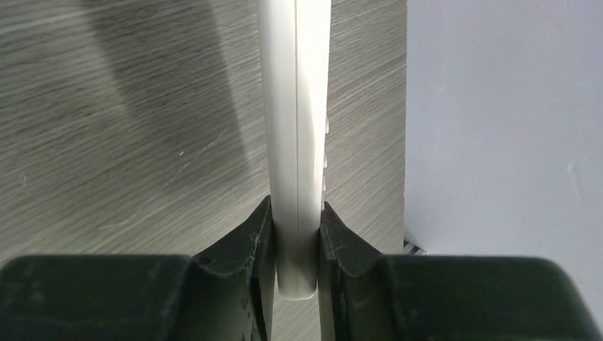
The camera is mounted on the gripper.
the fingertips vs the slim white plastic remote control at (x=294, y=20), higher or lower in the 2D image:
Lower.
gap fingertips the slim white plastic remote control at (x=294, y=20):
9 centimetres.
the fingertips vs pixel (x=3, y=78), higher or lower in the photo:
Lower.
